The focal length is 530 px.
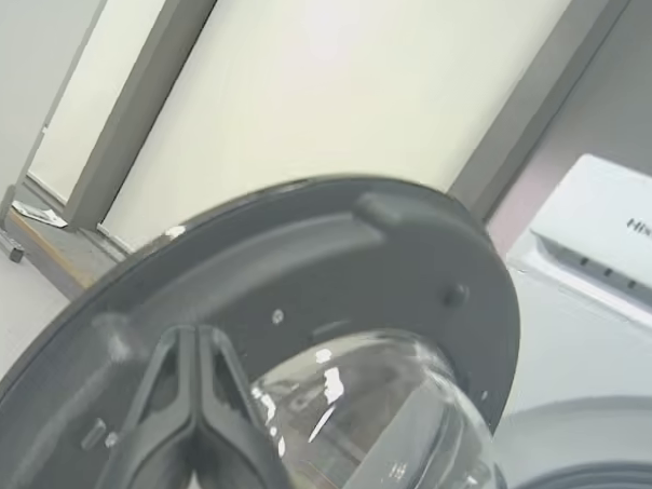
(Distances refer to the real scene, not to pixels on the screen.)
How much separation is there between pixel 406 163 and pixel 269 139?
1.598 ft

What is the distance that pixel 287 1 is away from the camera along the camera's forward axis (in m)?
1.917

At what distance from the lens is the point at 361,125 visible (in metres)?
1.725

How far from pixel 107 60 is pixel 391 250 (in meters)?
2.021

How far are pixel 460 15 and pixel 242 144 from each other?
0.765 metres

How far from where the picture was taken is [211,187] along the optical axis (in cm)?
192.9

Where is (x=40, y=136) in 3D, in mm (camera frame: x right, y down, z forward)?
(-1012, -395, 1787)

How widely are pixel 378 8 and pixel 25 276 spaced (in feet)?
4.778

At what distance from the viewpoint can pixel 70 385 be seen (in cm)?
20.2

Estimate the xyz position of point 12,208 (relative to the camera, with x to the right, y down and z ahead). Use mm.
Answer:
(-1166, -142, 1839)

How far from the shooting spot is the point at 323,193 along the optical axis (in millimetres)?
269

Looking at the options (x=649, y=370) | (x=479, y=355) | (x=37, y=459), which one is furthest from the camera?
(x=649, y=370)

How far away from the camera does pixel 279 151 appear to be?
1.835 metres

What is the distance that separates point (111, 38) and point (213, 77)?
0.406 m

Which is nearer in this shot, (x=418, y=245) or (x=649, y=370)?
(x=418, y=245)

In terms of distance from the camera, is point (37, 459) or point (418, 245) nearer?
point (37, 459)

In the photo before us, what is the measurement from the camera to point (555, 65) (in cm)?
146.0

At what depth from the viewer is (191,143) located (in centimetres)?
200.7

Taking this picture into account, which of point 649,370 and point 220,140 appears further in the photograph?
point 220,140

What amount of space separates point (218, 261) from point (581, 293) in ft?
1.410

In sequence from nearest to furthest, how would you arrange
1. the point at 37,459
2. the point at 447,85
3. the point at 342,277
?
1. the point at 37,459
2. the point at 342,277
3. the point at 447,85

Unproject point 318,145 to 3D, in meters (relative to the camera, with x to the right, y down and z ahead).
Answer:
(-0.027, -0.315, 1.772)

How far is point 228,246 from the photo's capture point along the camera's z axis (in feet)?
0.800
